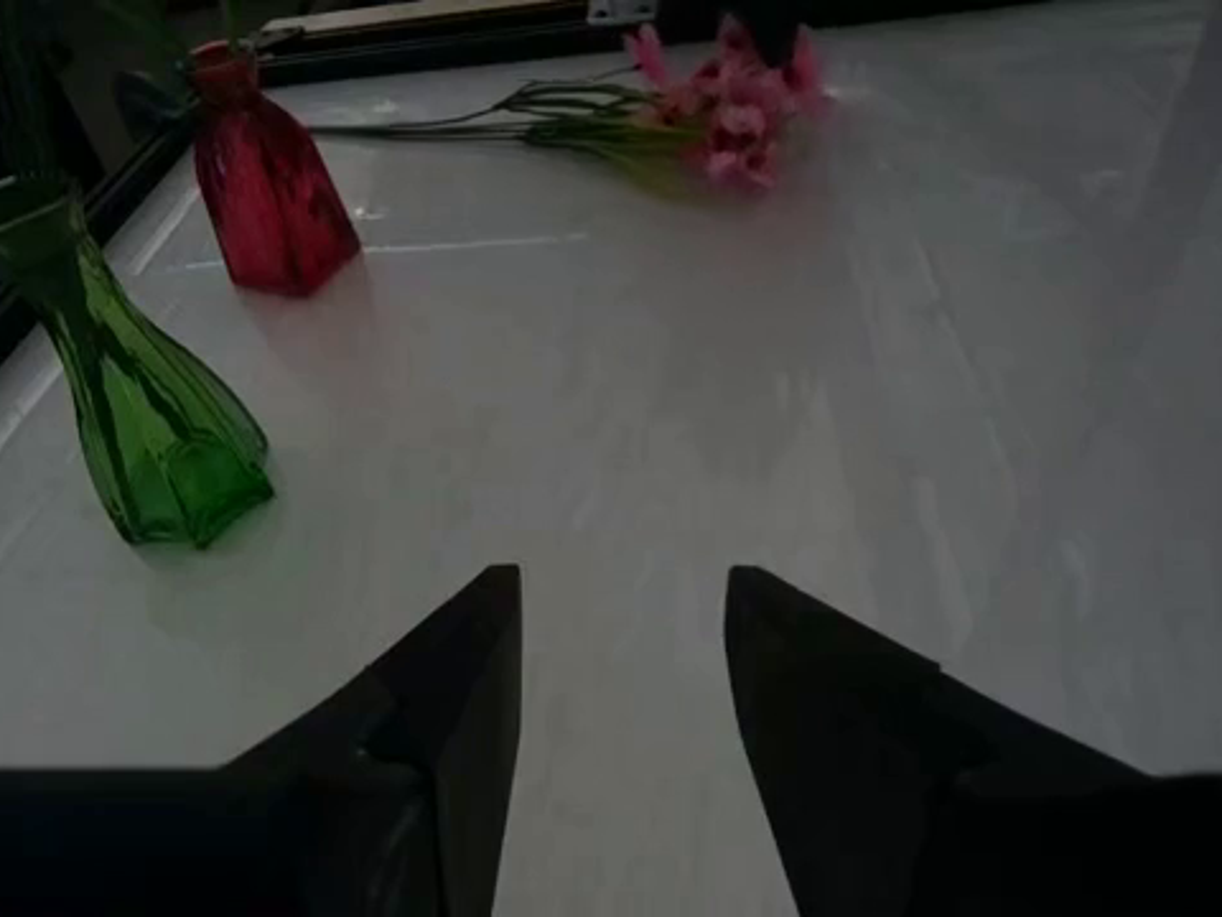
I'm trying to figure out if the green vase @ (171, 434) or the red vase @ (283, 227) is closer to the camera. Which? That would be the green vase.
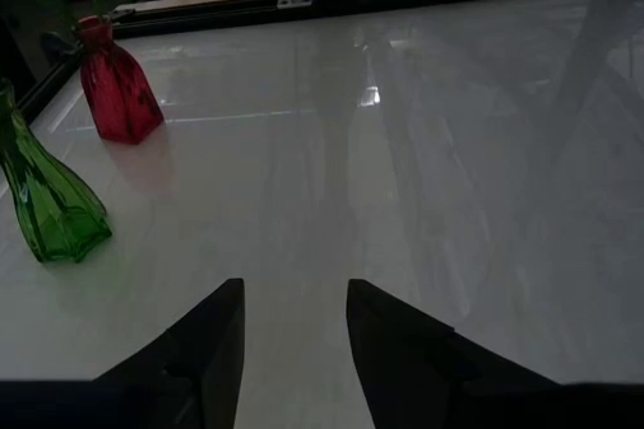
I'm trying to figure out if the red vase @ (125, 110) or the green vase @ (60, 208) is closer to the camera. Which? That would be the green vase.
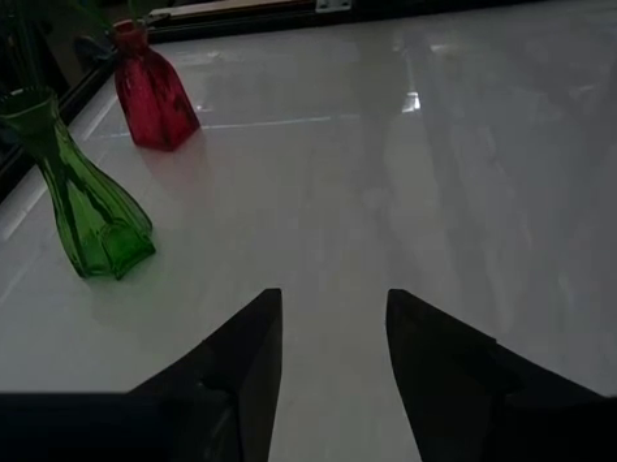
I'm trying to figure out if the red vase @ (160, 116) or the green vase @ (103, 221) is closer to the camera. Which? That would be the green vase.
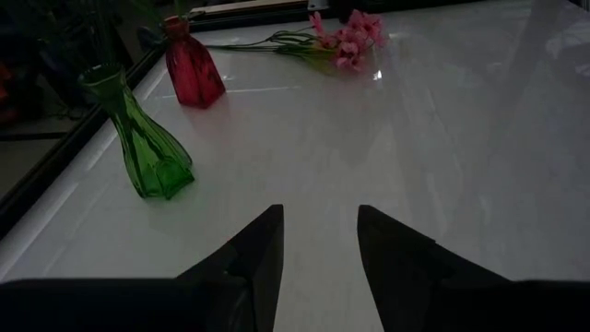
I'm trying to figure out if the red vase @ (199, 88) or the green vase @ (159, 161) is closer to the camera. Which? That would be the green vase.
